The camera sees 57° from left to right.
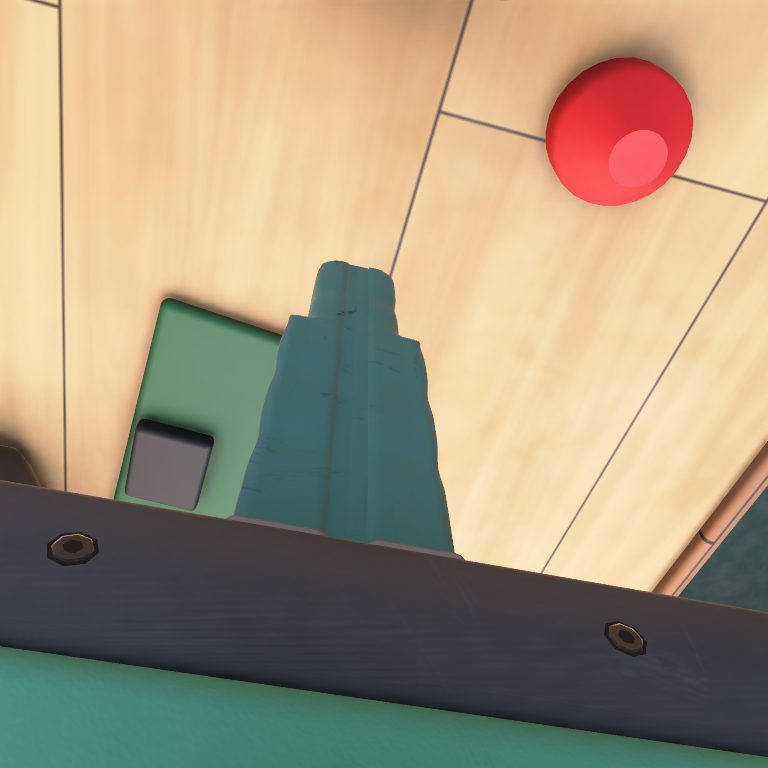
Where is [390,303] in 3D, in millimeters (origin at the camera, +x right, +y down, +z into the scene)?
(2, -21, 182)

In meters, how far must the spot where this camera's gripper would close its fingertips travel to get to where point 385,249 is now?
0.102

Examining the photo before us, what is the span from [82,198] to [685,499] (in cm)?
33.8

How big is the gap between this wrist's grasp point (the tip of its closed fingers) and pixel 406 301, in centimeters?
11.4

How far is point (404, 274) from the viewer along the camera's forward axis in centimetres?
31.0

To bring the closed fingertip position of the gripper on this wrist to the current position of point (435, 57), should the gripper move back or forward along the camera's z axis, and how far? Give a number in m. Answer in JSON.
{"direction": "forward", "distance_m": 0.051}

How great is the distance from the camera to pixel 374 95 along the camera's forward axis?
0.265 meters

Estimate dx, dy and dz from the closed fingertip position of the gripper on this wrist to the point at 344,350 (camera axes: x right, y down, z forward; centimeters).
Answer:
(0.2, 1.7, -5.7)

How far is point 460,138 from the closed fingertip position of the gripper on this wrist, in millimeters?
107

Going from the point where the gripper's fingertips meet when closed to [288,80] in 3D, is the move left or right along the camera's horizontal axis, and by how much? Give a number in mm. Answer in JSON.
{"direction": "left", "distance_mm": 26}

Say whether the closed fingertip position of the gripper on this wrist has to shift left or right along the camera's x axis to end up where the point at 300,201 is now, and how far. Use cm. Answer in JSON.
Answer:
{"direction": "left", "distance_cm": 2.4}

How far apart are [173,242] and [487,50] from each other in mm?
149

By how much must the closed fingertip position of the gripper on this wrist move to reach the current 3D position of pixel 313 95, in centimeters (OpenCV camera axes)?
(-1.7, -8.5, 5.9)

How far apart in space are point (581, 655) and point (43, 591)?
0.174 ft

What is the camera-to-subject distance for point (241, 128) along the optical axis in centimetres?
27.3

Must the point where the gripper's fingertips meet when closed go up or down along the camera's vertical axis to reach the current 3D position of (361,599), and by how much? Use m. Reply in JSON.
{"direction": "down", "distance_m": 0.046}

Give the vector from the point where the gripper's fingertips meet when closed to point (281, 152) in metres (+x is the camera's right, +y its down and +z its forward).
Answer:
(-0.030, -0.068, 0.072)

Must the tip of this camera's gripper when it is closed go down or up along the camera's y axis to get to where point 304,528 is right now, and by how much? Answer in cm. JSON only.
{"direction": "down", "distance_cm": 4.3}

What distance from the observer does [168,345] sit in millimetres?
323

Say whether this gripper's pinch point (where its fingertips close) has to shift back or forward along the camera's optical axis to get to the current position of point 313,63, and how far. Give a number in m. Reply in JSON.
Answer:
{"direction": "forward", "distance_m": 0.052}
